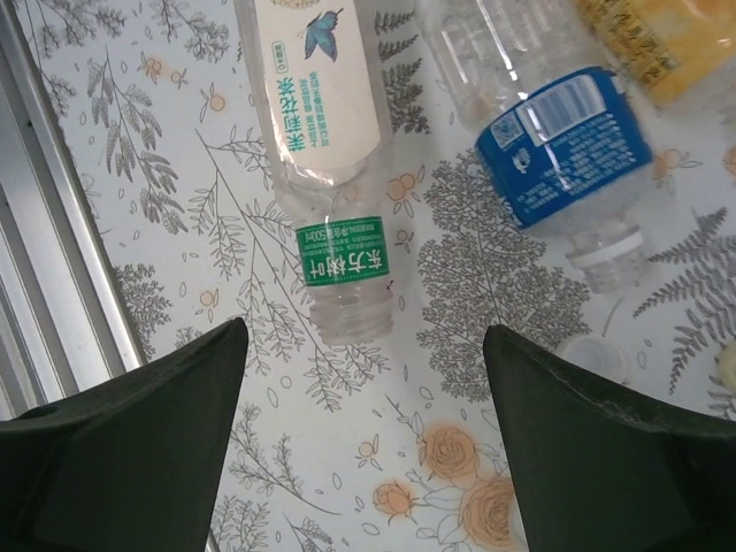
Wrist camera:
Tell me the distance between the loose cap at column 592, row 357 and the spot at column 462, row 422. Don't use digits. Seventy-five millimetres
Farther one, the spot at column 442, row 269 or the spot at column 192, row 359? The spot at column 442, row 269
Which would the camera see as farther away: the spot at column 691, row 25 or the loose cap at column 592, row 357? The loose cap at column 592, row 357
